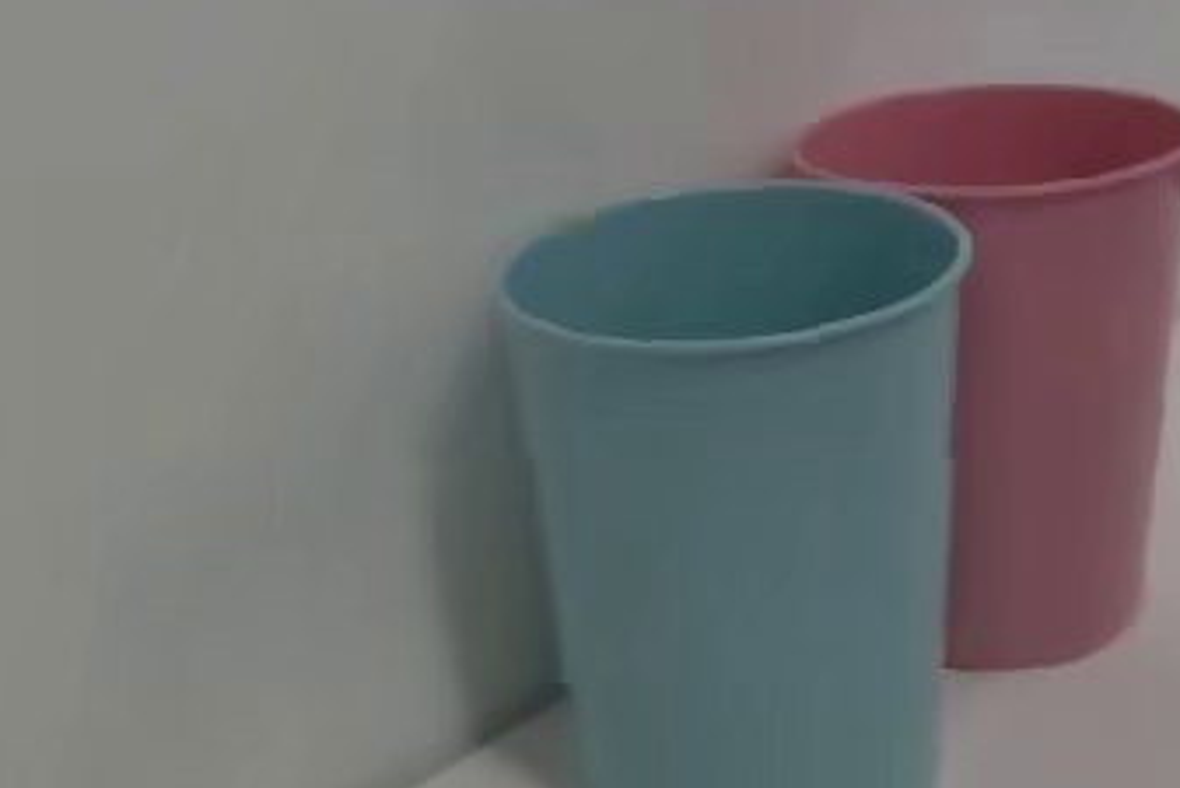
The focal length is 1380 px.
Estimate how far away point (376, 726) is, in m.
0.570
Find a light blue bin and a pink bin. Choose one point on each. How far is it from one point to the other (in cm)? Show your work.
Light blue bin: at (740, 464), depth ≈ 43.8 cm
Pink bin: at (1066, 306), depth ≈ 53.9 cm
Difference across the image ≈ 15.6 cm
Depth difference = 53.9 − 43.8 = 10.1 cm
Total distance = √(difference across the image² + depth difference²) = √(15.6² + 10.1²) = 18.6 cm
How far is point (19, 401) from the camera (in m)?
0.436
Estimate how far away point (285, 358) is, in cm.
48.9
